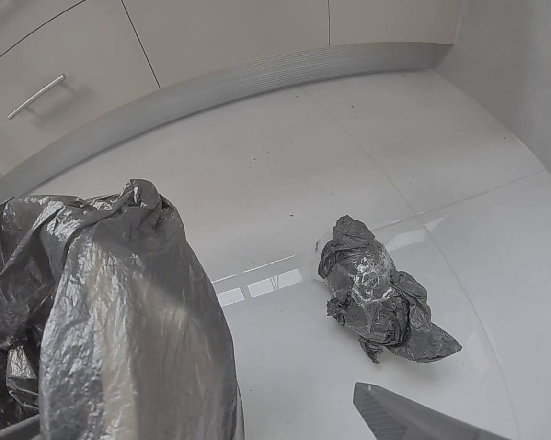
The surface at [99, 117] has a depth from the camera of 461 millimeters.
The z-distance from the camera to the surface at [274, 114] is 561 millimeters.
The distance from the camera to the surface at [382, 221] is 376 millimeters.
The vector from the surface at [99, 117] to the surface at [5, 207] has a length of 500 millimeters.
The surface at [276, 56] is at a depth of 516 millimeters.
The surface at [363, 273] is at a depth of 243 millimeters.
